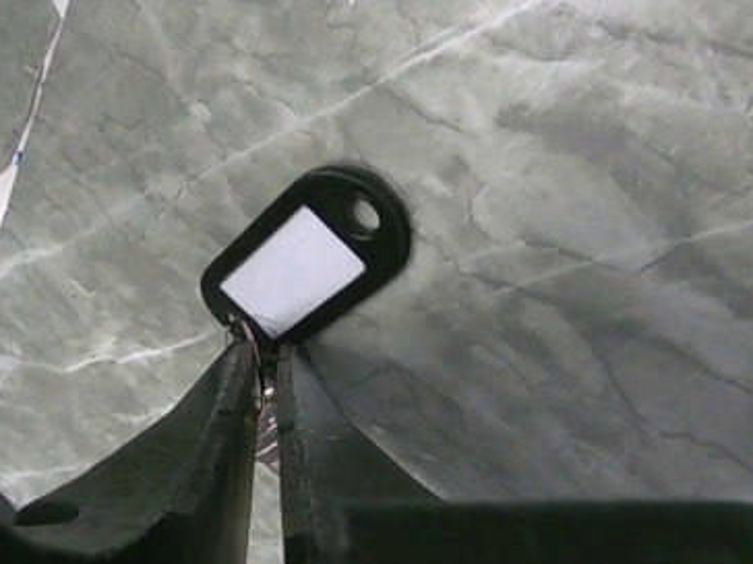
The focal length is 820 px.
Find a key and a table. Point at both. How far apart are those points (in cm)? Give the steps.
Key: pixel (309, 265), depth ~ 13.7 cm
Table: pixel (609, 17), depth ~ 9.5 cm
Offset across the image ~ 4.5 cm
Depth offset = 13.7 - 9.5 = 4.2 cm
Total distance = sqrt(offset across the image**2 + depth offset**2) = sqrt(4.5**2 + 4.2**2) = 6.2 cm
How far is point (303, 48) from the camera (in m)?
0.120
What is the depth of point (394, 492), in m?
0.080
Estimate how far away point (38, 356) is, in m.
0.206
